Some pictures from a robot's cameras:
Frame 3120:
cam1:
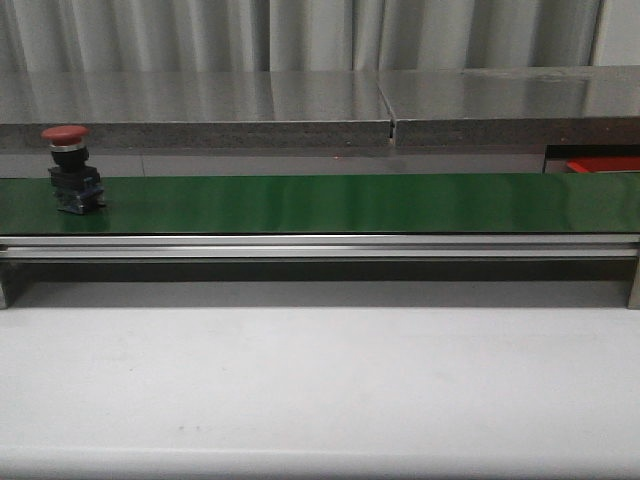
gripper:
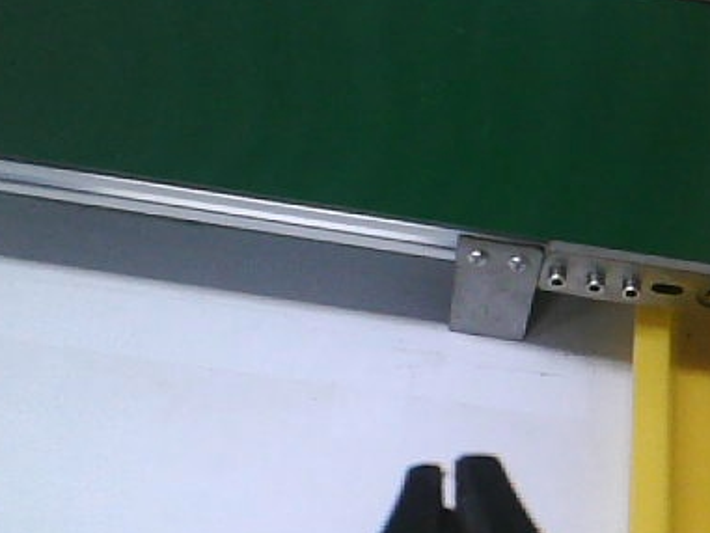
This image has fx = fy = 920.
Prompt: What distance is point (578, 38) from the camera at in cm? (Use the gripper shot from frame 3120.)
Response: 40.0 cm

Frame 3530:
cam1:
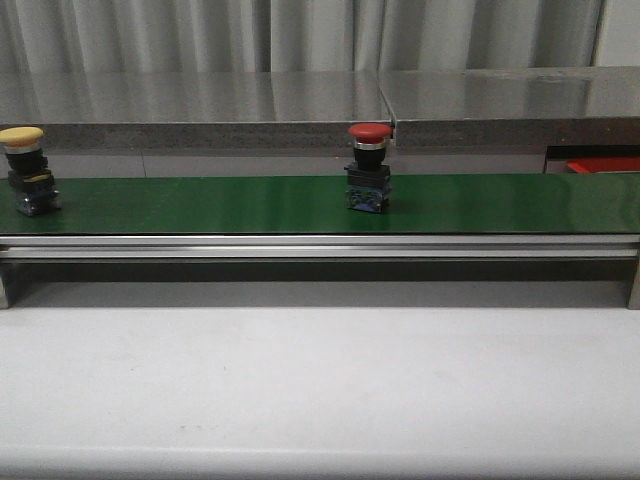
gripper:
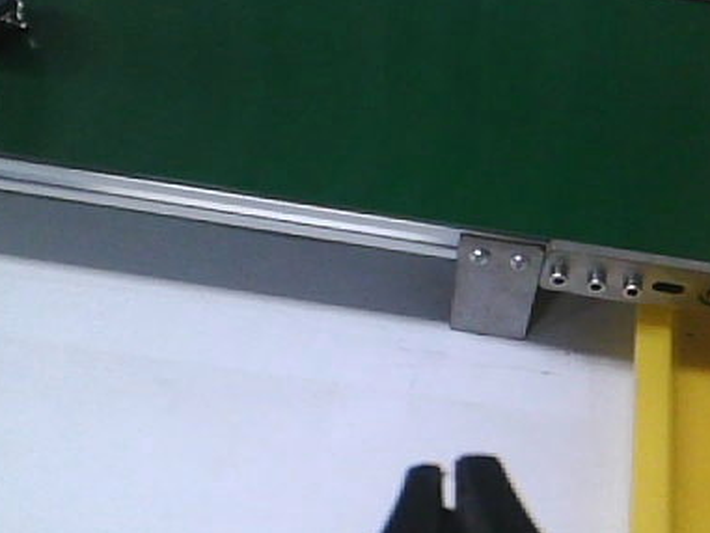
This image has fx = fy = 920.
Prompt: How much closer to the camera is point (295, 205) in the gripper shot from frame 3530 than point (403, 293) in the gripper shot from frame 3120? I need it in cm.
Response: 5.8 cm

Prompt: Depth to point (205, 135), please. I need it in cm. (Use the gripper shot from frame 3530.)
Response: 37.2 cm

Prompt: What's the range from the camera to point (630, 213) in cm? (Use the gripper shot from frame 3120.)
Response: 34.7 cm

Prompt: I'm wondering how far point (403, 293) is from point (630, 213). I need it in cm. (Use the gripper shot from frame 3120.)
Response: 11.2 cm

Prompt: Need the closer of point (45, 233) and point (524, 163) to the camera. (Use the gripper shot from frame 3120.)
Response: Point (524, 163)

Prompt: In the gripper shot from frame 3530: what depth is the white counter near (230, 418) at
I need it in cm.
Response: 38.1 cm

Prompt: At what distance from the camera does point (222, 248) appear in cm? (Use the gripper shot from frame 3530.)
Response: 42.9 cm

